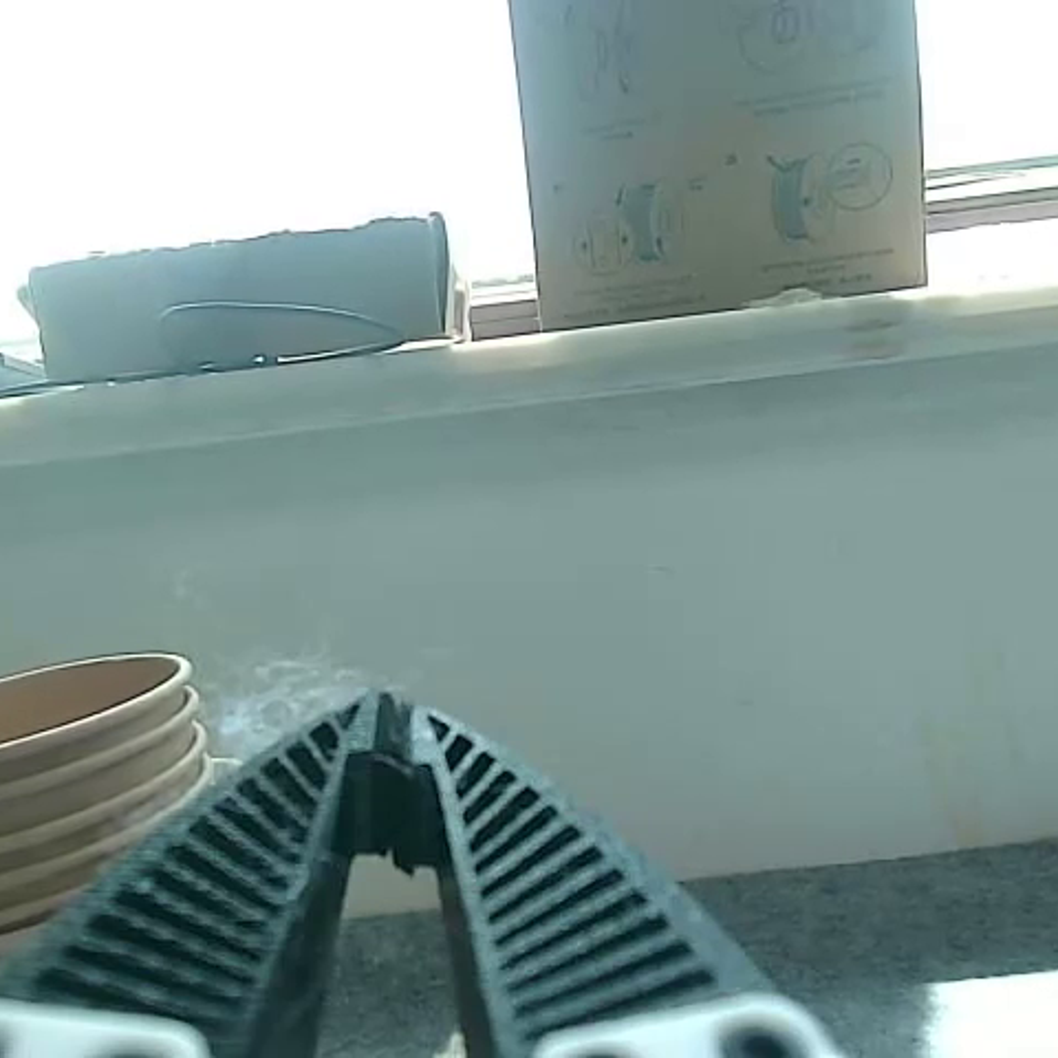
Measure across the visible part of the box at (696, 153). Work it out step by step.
Physical span ≈ 18.0 cm
Opposite edges: (528, 165), (922, 139)
Span in pixels = √((922 − 528)² + (165 − 139)²) = 395 px
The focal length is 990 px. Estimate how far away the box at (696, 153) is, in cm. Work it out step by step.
Depth = focal length × physical span / span in pixels = 990 × 18.0 / 395 = 45.1 cm
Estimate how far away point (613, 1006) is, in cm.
8.0
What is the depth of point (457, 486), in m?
0.470
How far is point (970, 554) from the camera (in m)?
0.469
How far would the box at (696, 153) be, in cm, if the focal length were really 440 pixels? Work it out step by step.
Depth = focal length × physical span / span in pixels = 440 × 18.0 / 395 = 20.1 cm
